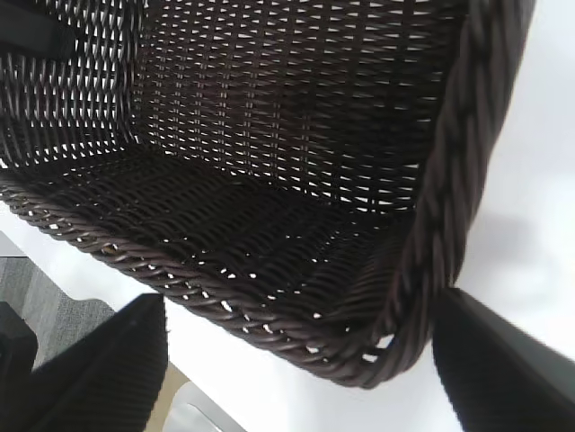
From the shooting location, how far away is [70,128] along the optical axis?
1.069ft

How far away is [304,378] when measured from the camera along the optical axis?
0.306m

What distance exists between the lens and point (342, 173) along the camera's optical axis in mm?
291

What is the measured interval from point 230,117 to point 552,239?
0.713ft

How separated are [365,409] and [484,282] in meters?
0.103

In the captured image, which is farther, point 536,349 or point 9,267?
point 9,267

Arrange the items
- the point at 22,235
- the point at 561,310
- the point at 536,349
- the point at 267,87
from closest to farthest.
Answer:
the point at 536,349
the point at 561,310
the point at 267,87
the point at 22,235

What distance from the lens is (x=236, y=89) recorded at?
1.101ft

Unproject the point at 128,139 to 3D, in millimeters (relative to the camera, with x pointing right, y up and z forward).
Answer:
(-125, 51, 357)

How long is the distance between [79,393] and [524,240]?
22.9 centimetres

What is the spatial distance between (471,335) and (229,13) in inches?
12.58

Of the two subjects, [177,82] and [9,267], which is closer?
[177,82]

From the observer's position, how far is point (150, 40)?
35.8 centimetres

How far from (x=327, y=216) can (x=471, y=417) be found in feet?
0.594

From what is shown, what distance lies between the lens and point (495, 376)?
8.9 cm

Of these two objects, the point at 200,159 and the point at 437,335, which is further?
the point at 200,159

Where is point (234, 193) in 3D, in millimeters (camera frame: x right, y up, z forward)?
(-35, 8, 290)

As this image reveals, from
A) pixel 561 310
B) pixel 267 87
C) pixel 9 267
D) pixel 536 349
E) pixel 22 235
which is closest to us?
pixel 536 349

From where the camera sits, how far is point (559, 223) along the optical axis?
0.774 ft

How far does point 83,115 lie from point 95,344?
28.1cm

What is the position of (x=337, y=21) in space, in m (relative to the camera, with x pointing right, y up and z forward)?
(0.031, 0.123, 0.308)

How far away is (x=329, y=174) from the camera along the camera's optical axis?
296 millimetres

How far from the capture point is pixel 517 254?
0.243 metres
